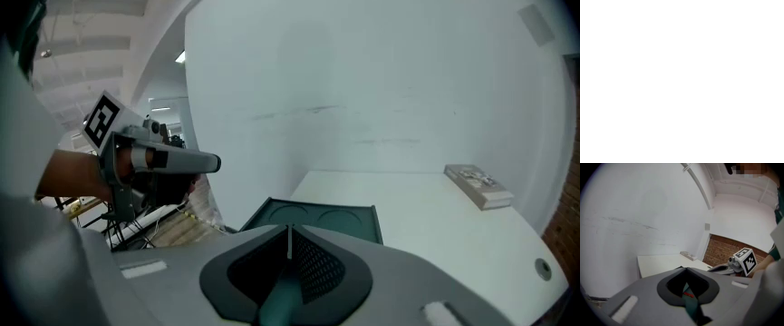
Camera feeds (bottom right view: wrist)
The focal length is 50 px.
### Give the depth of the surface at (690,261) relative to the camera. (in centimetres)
68.2 centimetres.

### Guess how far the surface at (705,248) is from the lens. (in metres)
1.522 metres.

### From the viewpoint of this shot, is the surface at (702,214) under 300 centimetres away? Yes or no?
Yes.

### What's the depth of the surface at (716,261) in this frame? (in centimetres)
132.4 centimetres.

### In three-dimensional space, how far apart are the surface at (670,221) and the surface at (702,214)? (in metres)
0.925 metres.

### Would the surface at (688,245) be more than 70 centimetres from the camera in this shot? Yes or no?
Yes.

